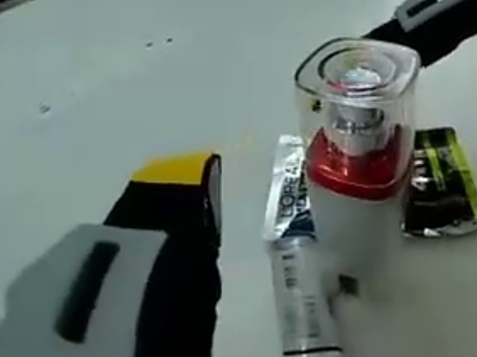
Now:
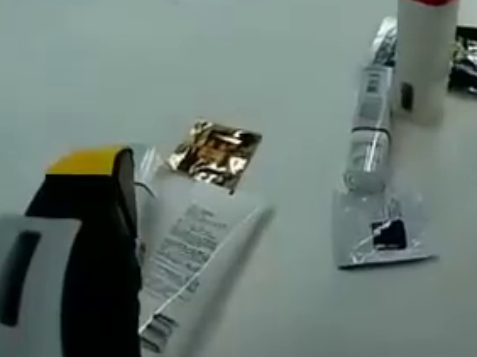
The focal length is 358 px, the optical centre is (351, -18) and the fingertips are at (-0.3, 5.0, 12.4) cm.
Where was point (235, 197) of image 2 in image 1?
out of view
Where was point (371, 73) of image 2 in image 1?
[284, 254]
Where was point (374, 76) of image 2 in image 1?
[290, 260]
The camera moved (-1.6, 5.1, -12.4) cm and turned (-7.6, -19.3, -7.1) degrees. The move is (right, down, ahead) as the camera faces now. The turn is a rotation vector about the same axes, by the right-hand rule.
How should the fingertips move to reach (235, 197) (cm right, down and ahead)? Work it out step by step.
Match in image 1: out of view, so can't triangulate
Depth by eye ~ 20.8 cm
Right of the camera ~ -8.1 cm
Down from the camera ~ 15.0 cm
Offset = (right, down, depth) - fingertips = (-8.1, 15.0, 20.8) - (-0.3, 5.0, 12.4) = (-7.8, 10.0, 8.4) cm
If I closed now, would that point be between the fingertips? no
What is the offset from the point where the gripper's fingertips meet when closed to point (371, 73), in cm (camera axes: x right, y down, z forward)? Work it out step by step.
Match in image 1: (284, 254)
Lens distortion: too large to triangulate
Depth by eye ~ 31.1 cm
Right of the camera ~ 1.7 cm
Down from the camera ~ 8.1 cm
Offset = (right, down, depth) - fingertips = (1.7, 8.1, 31.1) - (-0.3, 5.0, 12.4) = (2.0, 3.1, 18.7) cm
If I closed now, would that point be between the fingertips? no
